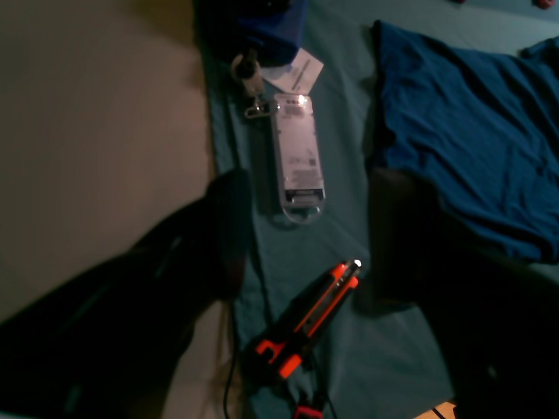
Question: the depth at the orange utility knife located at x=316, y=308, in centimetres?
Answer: Close to 31.9 centimetres.

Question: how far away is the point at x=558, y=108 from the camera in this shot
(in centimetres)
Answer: It's roughly 52.0 centimetres from the lens.

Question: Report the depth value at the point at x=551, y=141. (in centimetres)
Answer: That's 51.0 centimetres.

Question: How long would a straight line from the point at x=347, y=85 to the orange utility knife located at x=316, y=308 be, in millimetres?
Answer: Roughly 280 millimetres.

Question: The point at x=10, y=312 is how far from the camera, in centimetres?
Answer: Close to 26.3 centimetres.

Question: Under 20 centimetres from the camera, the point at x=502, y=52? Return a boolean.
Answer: false

